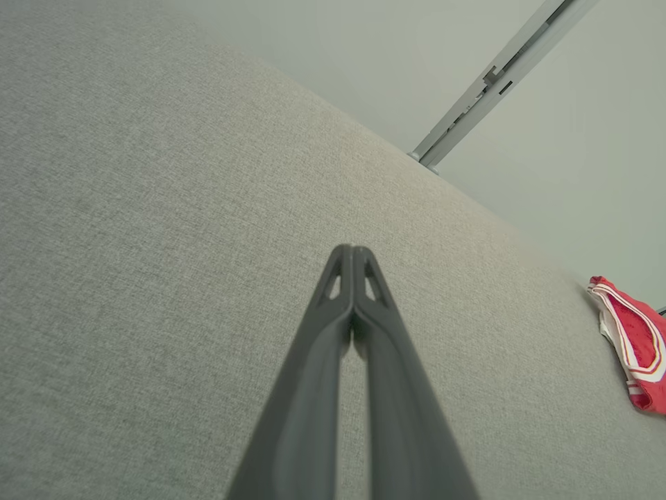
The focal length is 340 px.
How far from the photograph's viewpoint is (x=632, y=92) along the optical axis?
2.307ft

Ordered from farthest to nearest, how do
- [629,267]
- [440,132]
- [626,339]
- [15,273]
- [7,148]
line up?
[629,267]
[440,132]
[626,339]
[7,148]
[15,273]

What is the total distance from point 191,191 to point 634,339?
0.59 m

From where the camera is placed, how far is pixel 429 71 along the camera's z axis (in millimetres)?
729

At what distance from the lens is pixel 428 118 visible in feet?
2.63

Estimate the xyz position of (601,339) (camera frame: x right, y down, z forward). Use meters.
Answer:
(0.375, 0.125, 0.453)

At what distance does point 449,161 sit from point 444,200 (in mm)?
500

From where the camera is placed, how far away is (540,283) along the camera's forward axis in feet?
1.45

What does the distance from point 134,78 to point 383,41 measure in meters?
0.60

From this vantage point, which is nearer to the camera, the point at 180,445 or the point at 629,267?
the point at 180,445

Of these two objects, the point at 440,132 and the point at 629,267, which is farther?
the point at 629,267

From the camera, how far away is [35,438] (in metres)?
0.14

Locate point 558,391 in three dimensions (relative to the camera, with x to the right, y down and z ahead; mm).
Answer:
(219, 137, 318)

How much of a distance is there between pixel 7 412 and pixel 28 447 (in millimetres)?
16

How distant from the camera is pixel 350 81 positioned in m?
0.76

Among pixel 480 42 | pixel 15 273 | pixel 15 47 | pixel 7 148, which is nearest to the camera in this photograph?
pixel 15 273

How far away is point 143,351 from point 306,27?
2.447 ft

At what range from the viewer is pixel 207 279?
0.20 meters

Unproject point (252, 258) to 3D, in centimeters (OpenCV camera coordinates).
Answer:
(-5.2, 0.5, 22.1)

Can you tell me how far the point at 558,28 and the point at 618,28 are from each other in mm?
126

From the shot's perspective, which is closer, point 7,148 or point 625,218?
point 7,148

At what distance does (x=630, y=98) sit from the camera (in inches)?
28.00

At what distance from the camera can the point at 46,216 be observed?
0.17 meters
